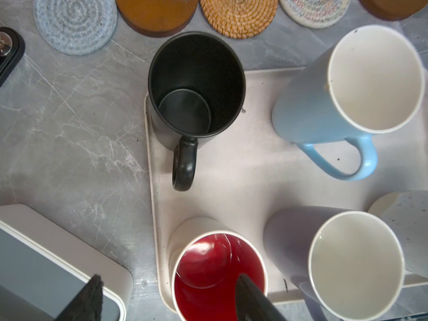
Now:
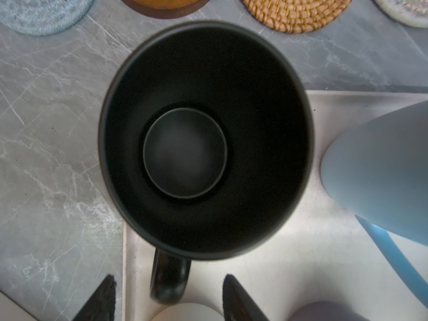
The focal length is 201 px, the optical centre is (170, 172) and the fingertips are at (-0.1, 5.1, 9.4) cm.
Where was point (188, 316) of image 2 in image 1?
[198, 228]
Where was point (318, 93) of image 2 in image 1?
[261, 71]
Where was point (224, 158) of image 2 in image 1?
[209, 117]
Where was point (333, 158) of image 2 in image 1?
[276, 110]
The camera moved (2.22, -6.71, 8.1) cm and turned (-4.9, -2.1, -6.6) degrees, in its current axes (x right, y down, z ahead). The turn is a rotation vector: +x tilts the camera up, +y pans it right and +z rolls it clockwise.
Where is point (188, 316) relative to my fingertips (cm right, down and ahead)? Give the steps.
In image 1: (198, 228)
Lens distortion: small
With the camera's turn undone = (198, 228) rotated by (4.9, 2.1, 6.6) degrees = (199, 213)
Disparity in y = 213 − 316 = -103 px
Pixels from centre = 213 − 172 = 41 px
Depth = (focal length × move down − pixels from centre × move ahead) / disparity = (201 × (-6.71) − 41 × 8.1) / (-103) = (-1348.71 − 332.1) / (-103) = -1680.81 / (-103) = 16.3 cm
Right of the camera ≈ 1.5 cm
Down from the camera ≈ 11.0 cm
Offset = (right, down, depth) − fingertips = (1.5, 11.0, 16.3) − (-0.1, 5.1, 9.4) = (1.6, 5.9, 6.9) cm
Would the fingertips close on that exact spot? no
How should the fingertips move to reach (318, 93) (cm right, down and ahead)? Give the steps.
In image 1: (261, 71)
Lens distortion: small, but non-square pixels can throw off triangulation
Depth by eye ≈ 15.8 cm
Right of the camera ≈ 11.7 cm
Down from the camera ≈ -5.9 cm
Offset = (right, down, depth) − fingertips = (11.7, -5.9, 15.8) − (-0.1, 5.1, 9.4) = (11.8, -11.0, 6.4) cm
Would the fingertips close on that exact spot? no
